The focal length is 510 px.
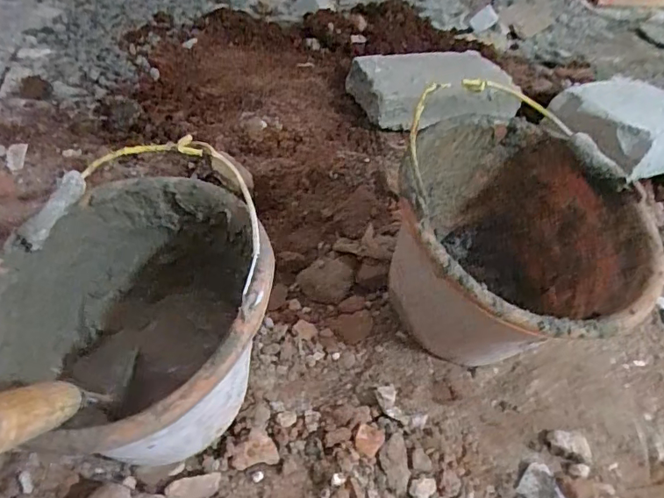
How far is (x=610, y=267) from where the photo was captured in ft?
1.936

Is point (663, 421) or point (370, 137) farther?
point (370, 137)

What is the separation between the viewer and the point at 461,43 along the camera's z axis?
4.411 ft

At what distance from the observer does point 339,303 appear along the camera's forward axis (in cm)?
68.3

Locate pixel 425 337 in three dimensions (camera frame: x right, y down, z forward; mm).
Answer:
(114, 109, 635)

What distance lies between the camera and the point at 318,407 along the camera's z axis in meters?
0.593

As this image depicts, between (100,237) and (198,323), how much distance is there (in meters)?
0.147

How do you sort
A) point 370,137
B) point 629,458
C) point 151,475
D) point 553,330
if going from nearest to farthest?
point 553,330 < point 151,475 < point 629,458 < point 370,137

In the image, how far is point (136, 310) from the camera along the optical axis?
575 millimetres

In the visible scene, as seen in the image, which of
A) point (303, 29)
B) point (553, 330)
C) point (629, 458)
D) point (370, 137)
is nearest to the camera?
point (553, 330)

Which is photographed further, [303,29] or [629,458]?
[303,29]

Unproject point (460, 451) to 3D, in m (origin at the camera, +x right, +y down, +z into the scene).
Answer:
(0.138, 0.221, 0.565)

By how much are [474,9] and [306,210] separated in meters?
1.023

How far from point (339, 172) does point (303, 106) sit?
231 millimetres

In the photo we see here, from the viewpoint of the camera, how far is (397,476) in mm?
540

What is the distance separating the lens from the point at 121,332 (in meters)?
0.569

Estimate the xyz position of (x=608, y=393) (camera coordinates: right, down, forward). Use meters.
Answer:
(0.337, 0.177, 0.653)

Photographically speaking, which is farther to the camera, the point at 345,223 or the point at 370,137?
the point at 370,137

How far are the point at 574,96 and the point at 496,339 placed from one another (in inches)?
25.12

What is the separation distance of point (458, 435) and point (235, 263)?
31.6 cm

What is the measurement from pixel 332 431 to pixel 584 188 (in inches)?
16.14

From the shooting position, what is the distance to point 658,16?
1519 millimetres

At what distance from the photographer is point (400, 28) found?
1.293 metres
